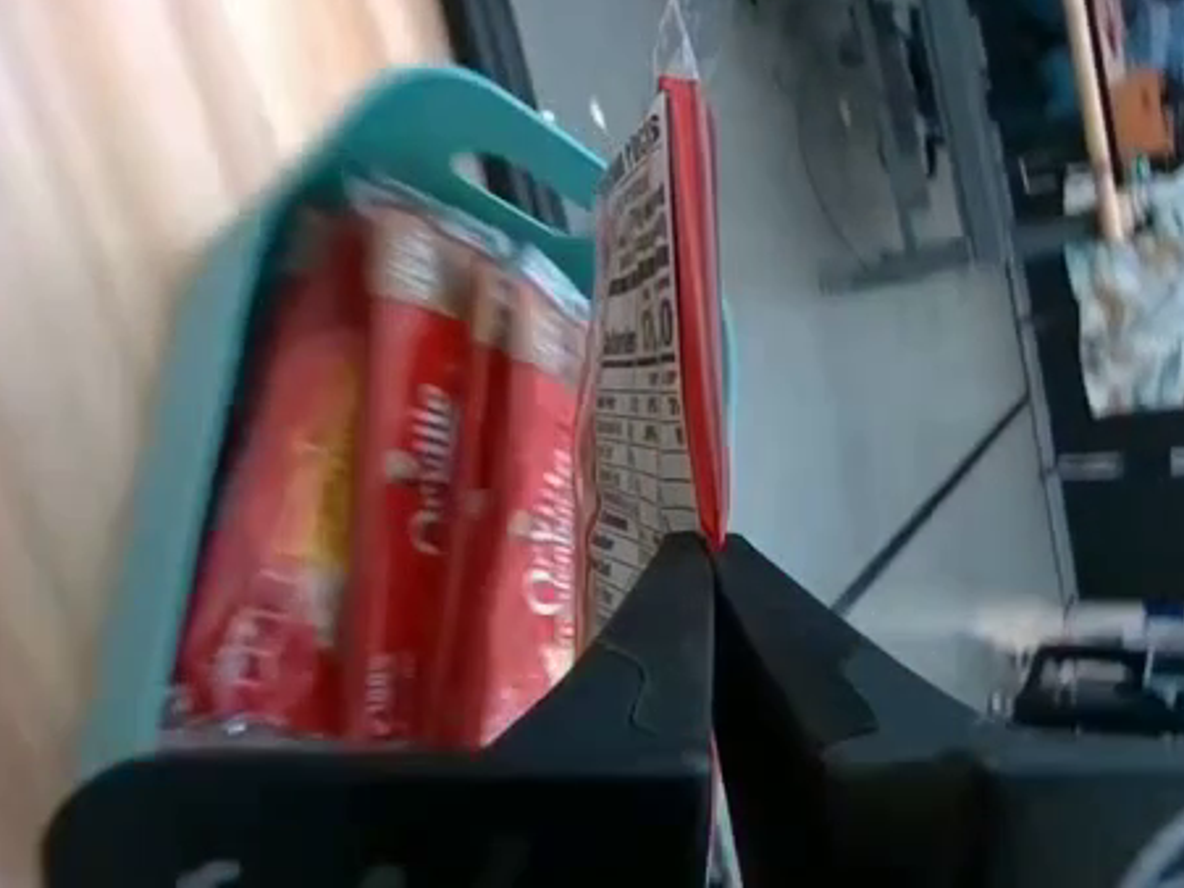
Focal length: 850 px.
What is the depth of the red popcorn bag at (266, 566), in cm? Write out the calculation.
True size: about 13.3 cm
Edge pixels: (253, 728), (290, 272)
Size in the image = sqrt((290 - 253)^2 + (728 - 272)^2) = 457 px
Depth = focal length * true size / size in the image = 850 * 13.3 / 457 = 24.7 cm
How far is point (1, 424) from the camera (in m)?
0.249
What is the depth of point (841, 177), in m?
2.720
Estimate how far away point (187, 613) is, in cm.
22.0
